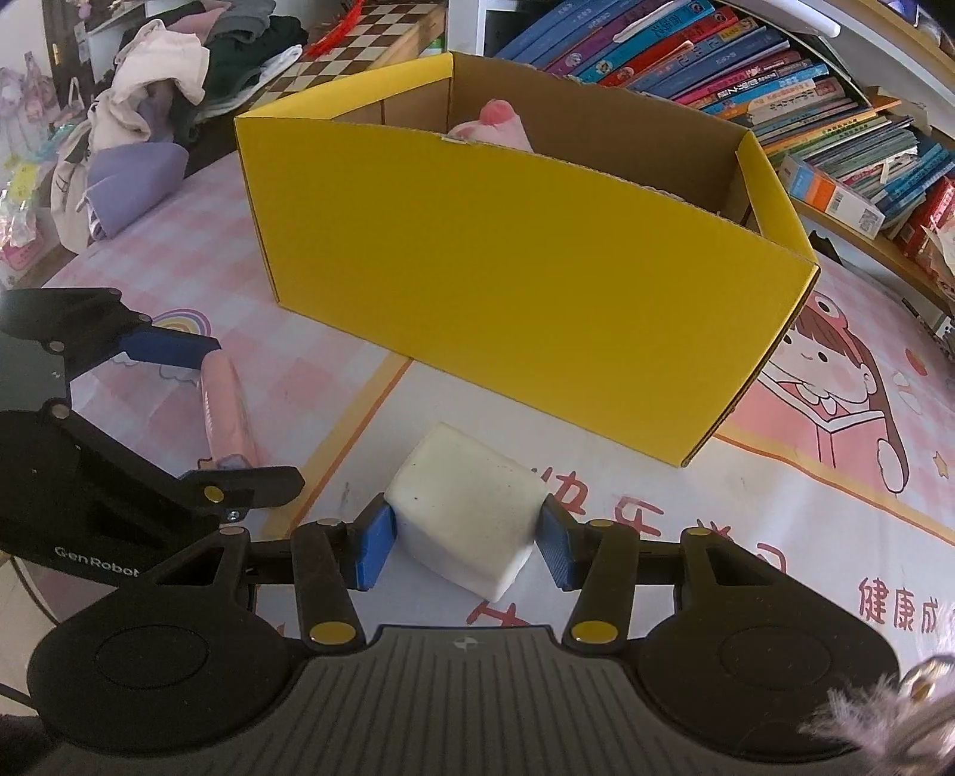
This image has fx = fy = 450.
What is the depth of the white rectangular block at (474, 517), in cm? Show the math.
True size ≈ 4.9 cm
Edges: (396, 473), (532, 549)
Size in the image = √((532 - 396)² + (549 - 473)²) = 156 px
Distance = focal length · true size / size in the image = 450 · 4.9 / 156 = 14.1 cm
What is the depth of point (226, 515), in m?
0.132
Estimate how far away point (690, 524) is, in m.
0.174
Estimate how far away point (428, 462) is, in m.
0.142
